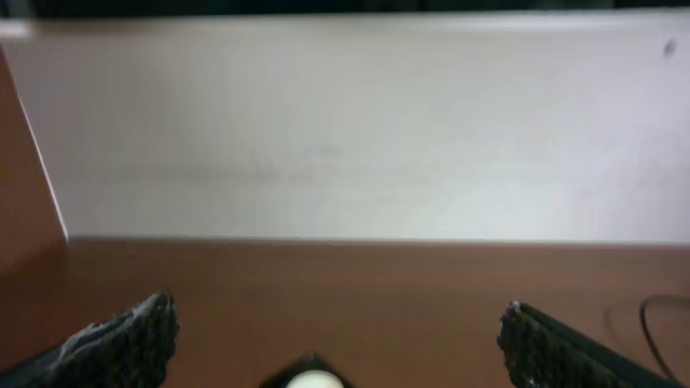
Input: farther from camera: the spot at <67, 333> or the spot at <191, 275>?
(1) the spot at <67, 333> (2) the spot at <191, 275>
Output: (2)
Input: Along the viewing direction, how far away is the spot at <181, 94>?
(1) 58.6 cm (2) 34.2 cm
Output: (1)
Input: depth from camera for the spot at <411, 283>
(1) 81.4 cm (2) 51.8 cm
Output: (2)
Input: What's the distance to the spot at <416, 109> from the camera position?
(1) 149.8 cm (2) 57.9 cm (3) 36.0 cm (4) 93.2 cm
Output: (2)
Input: Tell me how far into the scene the spot at <176, 50> sits, measured from the camera.
(1) 31.9 cm (2) 56.6 cm
Output: (2)
Input: How much distance separates the camera from the spot at <611, 16>?
(1) 101.3 cm (2) 52.9 cm
Output: (2)
Input: I'd like to know the distance between the spot at <176, 50> and the spot at <181, 94>.
(1) 4.3 cm (2) 11.2 cm (3) 17.9 cm (4) 7.0 cm
Output: (4)
